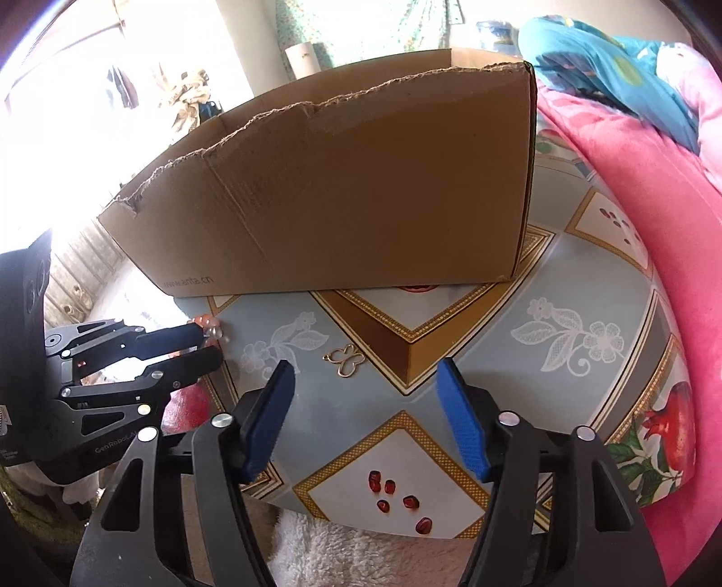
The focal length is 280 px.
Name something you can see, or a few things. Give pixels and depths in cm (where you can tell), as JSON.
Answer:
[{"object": "bracelet", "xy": [210, 325]}, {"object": "box", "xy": [361, 190], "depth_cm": 11.9}, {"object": "charm", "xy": [345, 361], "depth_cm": 15.7}]

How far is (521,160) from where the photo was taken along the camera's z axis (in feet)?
0.299

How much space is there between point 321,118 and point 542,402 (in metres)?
0.157

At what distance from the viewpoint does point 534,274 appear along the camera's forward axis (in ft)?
0.490

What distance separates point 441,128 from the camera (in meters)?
0.089

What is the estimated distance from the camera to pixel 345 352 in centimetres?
16.1

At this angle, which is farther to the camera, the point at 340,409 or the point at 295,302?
the point at 295,302

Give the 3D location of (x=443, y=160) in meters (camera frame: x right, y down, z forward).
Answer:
(0.030, -0.055, 0.100)

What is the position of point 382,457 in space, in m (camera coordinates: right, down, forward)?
(0.007, 0.078, 0.118)

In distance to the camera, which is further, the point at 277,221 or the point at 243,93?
the point at 243,93

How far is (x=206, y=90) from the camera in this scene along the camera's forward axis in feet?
4.511

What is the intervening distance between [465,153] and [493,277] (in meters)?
0.082

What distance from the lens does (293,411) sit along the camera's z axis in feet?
0.477

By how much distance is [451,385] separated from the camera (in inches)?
3.89

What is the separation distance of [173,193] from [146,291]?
23.2 cm

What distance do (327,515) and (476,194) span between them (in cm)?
16.8

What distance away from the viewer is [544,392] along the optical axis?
10.8 cm
